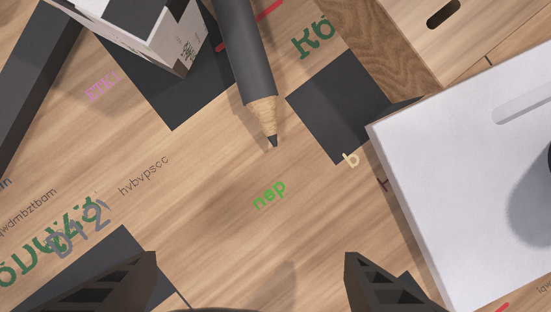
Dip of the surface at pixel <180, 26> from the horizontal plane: 90 degrees
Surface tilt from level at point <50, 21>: 0 degrees
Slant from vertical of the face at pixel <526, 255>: 90 degrees
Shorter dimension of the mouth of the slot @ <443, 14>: 4 millimeters
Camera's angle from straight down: 4 degrees
